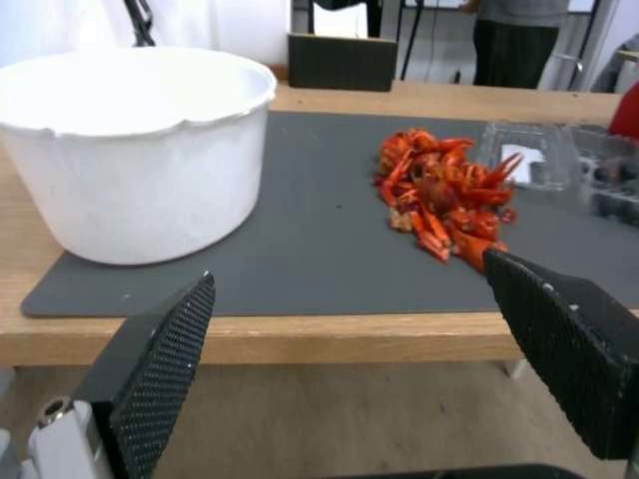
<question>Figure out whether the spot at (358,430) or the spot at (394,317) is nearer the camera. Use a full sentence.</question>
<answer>From the camera's viewpoint, the closer of the spot at (394,317) and the spot at (358,430) is the spot at (394,317).</answer>
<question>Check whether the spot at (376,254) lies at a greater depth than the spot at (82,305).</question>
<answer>yes</answer>
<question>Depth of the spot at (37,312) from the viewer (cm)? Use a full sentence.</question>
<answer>From the viewpoint of this photo, the spot at (37,312) is 21.0 cm away.</answer>
